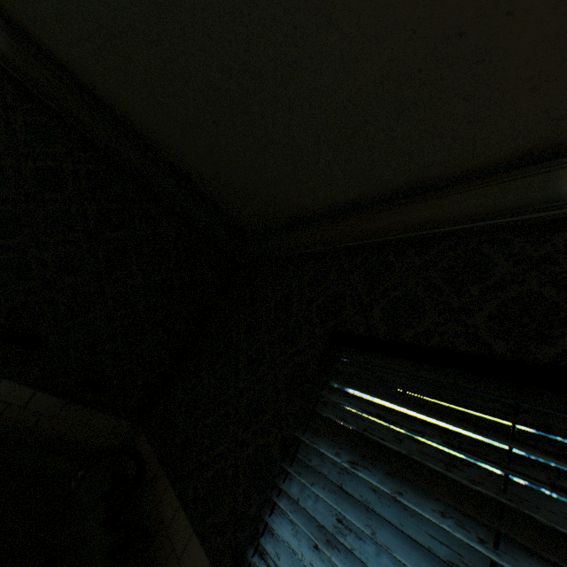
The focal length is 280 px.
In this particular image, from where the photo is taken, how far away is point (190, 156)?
2.27 m

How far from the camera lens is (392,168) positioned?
5.05 feet

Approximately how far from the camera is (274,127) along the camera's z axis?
5.45 feet

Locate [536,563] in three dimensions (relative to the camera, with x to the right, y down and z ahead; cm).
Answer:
(64, 71, 72)

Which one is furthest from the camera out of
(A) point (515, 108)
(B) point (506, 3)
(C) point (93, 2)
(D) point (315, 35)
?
(C) point (93, 2)

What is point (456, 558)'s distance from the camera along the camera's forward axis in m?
0.80

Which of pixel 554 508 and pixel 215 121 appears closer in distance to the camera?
pixel 554 508

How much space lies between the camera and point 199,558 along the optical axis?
1.32 metres

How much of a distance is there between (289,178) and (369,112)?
2.42ft

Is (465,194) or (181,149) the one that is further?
(181,149)

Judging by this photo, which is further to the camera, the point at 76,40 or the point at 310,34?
the point at 76,40

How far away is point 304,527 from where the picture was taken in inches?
44.0

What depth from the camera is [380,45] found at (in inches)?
43.4

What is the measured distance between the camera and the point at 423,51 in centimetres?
106

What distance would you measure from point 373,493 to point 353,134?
161 centimetres

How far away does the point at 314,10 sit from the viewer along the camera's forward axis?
1.10m

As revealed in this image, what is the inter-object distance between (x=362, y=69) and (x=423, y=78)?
251 millimetres

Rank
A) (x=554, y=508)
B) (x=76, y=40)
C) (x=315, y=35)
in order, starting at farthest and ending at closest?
(x=76, y=40) > (x=315, y=35) > (x=554, y=508)

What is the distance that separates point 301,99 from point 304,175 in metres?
0.50

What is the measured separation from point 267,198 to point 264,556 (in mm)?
2133

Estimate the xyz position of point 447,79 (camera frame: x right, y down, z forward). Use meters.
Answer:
(0.64, -0.79, 1.10)

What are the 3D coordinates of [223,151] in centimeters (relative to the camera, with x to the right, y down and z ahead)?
(-43, -95, 204)

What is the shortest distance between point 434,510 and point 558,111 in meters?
1.45
